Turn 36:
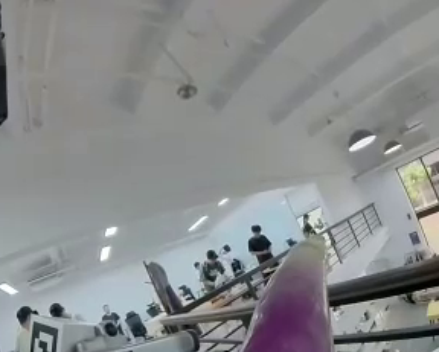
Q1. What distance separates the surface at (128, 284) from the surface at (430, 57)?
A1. ~953 centimetres

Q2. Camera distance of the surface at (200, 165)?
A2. ~378 centimetres

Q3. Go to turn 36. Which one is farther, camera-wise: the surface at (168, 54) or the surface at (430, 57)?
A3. the surface at (430, 57)

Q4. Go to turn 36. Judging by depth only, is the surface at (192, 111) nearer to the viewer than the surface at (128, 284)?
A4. yes

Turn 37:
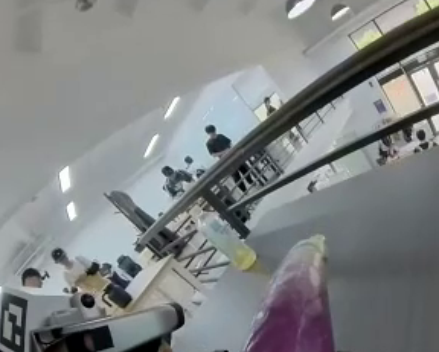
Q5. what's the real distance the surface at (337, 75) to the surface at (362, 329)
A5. ~64 centimetres

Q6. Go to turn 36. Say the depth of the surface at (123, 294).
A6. ~591 centimetres

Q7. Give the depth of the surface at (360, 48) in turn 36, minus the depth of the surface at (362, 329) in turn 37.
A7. 353 centimetres

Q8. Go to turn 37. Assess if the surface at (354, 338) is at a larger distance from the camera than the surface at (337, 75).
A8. no

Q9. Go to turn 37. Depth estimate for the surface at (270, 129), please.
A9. ~83 centimetres

